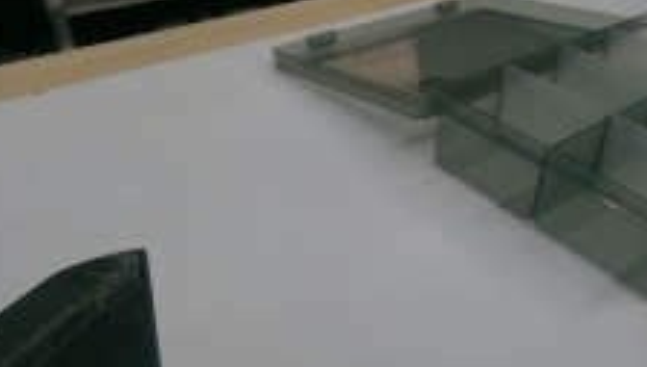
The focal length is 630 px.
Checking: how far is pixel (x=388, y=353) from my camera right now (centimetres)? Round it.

about 22 centimetres

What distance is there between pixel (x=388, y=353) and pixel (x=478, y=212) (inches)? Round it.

about 4 inches

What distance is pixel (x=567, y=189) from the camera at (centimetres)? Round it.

about 25 centimetres

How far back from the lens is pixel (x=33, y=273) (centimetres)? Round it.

about 26 centimetres

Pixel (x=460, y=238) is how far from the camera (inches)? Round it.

about 11 inches

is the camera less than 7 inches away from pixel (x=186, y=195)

nope

